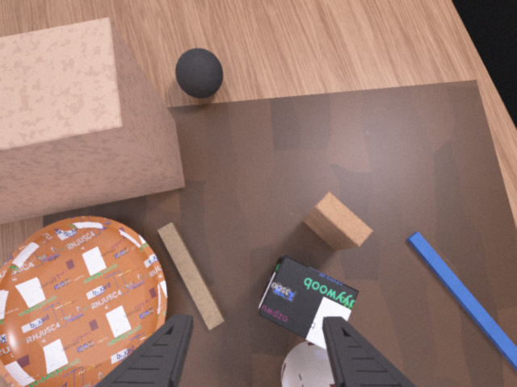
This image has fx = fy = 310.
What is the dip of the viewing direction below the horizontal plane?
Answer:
~77°
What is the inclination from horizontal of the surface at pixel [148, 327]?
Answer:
~34°
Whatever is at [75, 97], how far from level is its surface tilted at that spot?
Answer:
~0°
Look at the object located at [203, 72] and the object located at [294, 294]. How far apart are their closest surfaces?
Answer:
~157 millimeters
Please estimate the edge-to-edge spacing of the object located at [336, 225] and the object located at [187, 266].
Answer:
~98 millimeters
